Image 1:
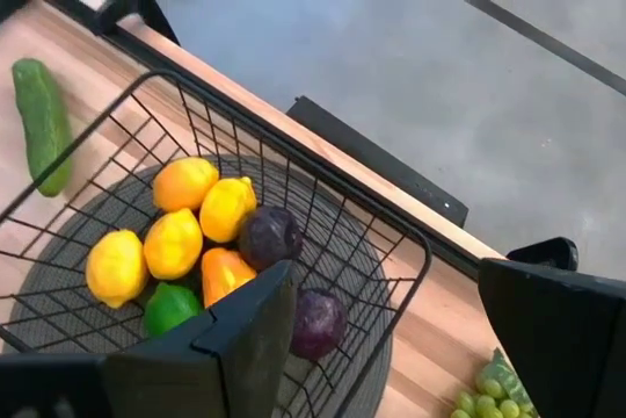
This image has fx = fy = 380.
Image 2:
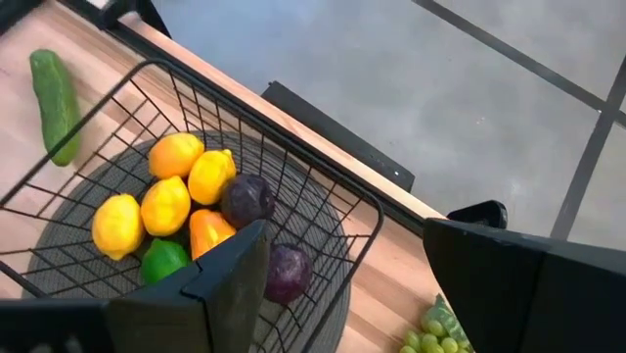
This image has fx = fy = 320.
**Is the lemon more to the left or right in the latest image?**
Left.

